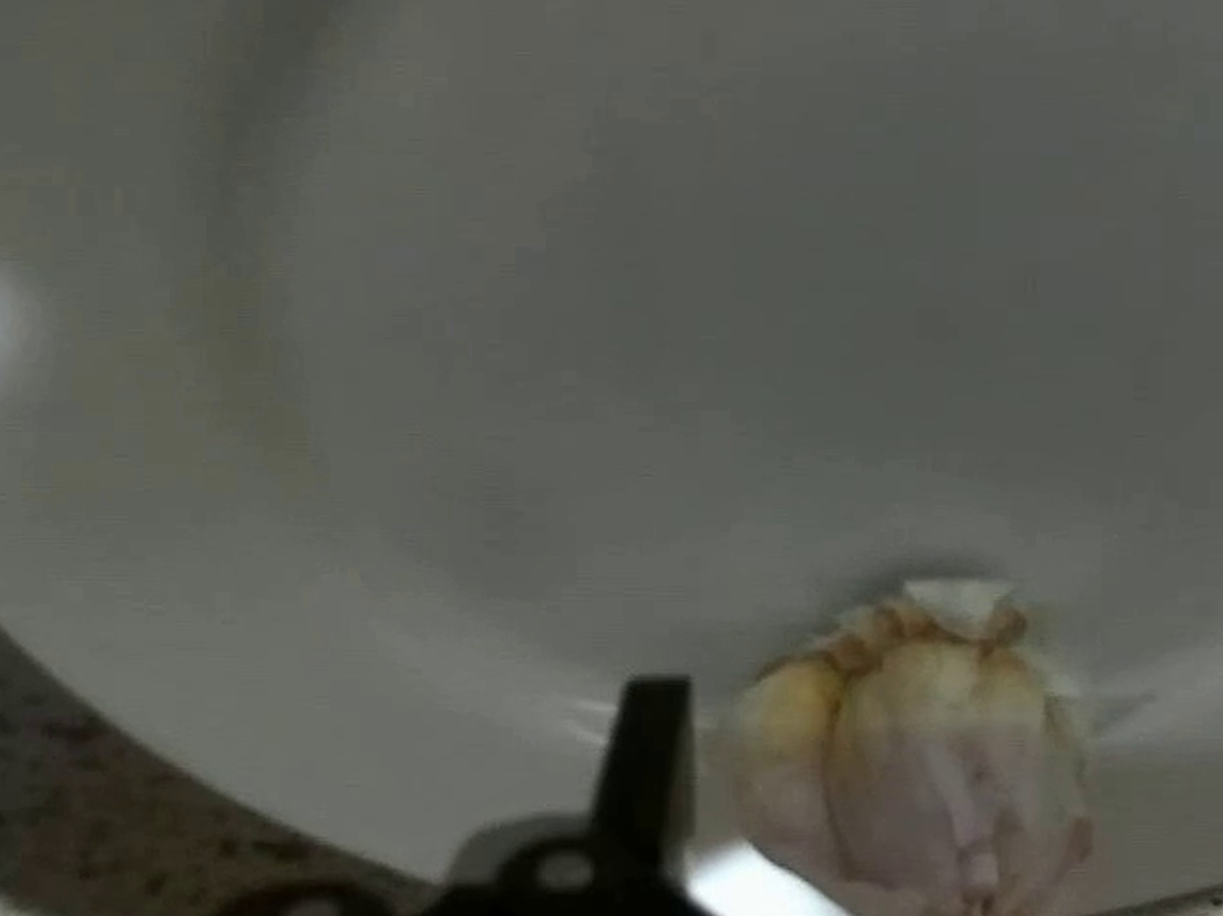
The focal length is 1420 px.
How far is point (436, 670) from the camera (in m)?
0.19
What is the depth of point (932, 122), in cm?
13.9
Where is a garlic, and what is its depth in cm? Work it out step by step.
Pixel: (928, 783)
Opposite edges: (779, 866), (1072, 697)
Apparent size = sqrt((1072 - 779)^2 + (866 - 697)^2) = 338 px
True size ≈ 4.5 cm
Depth = focal length * true size / apparent size = 1420 * 4.5 / 338 = 18.9 cm
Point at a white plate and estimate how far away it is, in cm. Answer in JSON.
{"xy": [909, 265], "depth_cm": 15.1}
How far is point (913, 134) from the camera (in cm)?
13.9
